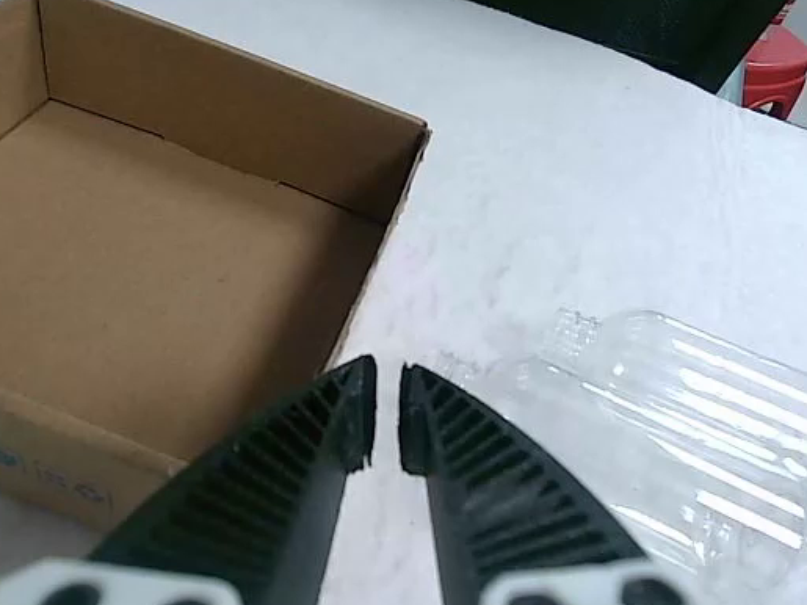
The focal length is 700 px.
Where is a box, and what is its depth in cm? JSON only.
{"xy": [231, 61], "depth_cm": 27.2}
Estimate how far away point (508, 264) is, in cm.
31.2
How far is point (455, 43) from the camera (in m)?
0.43
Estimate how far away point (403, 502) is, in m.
0.23
